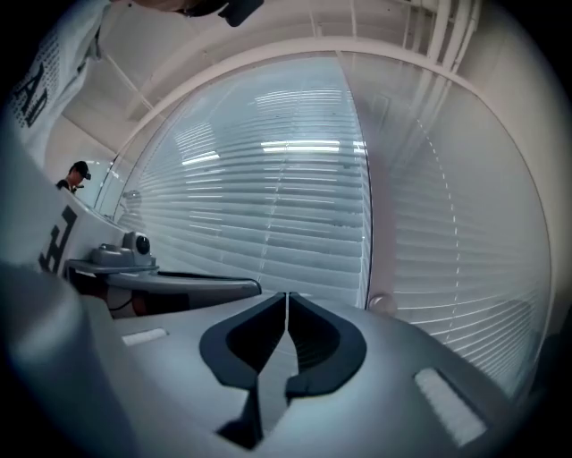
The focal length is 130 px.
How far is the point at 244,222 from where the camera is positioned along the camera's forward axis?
249mm

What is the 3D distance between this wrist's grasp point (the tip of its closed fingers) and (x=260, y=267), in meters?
0.119

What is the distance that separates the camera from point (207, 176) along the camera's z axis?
12.30 inches

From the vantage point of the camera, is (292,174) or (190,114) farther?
(190,114)

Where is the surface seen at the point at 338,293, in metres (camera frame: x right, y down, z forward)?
(0.077, 0.102, 0.181)

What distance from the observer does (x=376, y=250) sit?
17.1 cm

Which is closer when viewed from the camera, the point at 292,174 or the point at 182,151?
the point at 292,174

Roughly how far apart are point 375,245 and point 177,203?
46.5 cm

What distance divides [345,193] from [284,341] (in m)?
0.261

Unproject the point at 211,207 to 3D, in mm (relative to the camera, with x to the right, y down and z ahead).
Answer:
(-169, -41, 279)

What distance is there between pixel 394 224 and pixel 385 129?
9.39 inches

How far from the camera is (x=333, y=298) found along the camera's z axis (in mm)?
180

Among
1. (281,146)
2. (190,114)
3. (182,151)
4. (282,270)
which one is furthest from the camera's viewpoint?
(190,114)

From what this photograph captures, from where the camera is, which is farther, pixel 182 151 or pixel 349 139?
pixel 182 151

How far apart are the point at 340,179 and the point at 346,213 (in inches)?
2.64

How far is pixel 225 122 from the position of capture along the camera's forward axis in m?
0.378

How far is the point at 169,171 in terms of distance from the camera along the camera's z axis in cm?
38.1

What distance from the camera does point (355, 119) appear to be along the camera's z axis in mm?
255

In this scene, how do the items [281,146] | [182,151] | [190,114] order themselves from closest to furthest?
1. [281,146]
2. [182,151]
3. [190,114]

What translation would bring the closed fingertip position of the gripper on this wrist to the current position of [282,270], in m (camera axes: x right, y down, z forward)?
(0.001, 0.019, 0.102)

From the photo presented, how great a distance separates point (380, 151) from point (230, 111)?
1.728 feet

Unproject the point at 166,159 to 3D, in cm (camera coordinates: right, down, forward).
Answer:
(-49.8, -27.2, 41.8)

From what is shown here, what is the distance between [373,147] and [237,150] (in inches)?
12.50

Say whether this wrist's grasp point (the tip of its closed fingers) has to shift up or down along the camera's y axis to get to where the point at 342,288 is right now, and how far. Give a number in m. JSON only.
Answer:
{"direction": "down", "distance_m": 0.041}

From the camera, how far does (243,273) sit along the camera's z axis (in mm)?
221

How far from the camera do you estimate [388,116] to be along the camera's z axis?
9.55 inches

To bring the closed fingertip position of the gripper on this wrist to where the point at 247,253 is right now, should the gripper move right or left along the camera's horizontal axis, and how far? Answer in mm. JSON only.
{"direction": "left", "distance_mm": 63}
